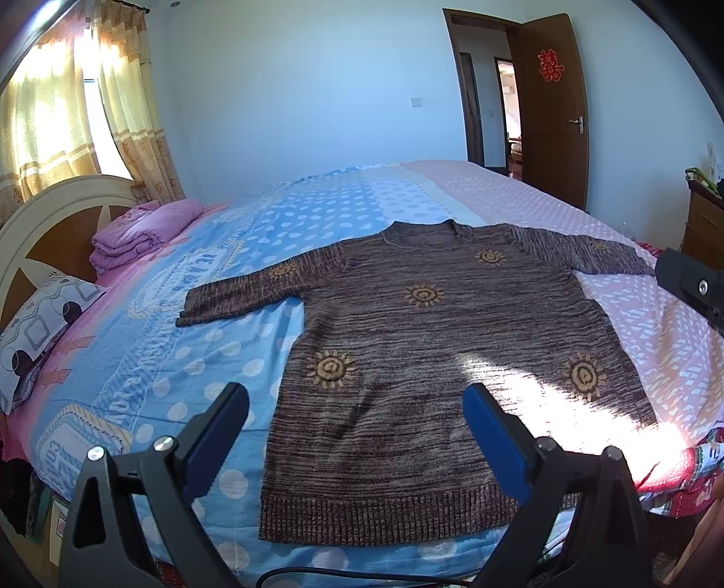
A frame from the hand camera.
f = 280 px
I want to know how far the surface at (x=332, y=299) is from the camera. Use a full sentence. The z-distance from the camera to the surface at (x=332, y=299) is 39.2 centimeters.
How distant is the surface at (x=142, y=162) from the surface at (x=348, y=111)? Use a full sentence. The surface at (x=142, y=162) lies at a distance from the surface at (x=348, y=111) of about 161.4 centimeters.
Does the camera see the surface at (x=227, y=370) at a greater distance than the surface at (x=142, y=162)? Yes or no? No
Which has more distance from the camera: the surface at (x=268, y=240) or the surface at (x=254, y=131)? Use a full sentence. Ranking the surface at (x=254, y=131) and the surface at (x=268, y=240) by depth, the farther comes out as the surface at (x=254, y=131).
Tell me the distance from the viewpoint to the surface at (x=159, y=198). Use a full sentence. The distance from the camera to the surface at (x=159, y=198) is 134.7 centimeters.
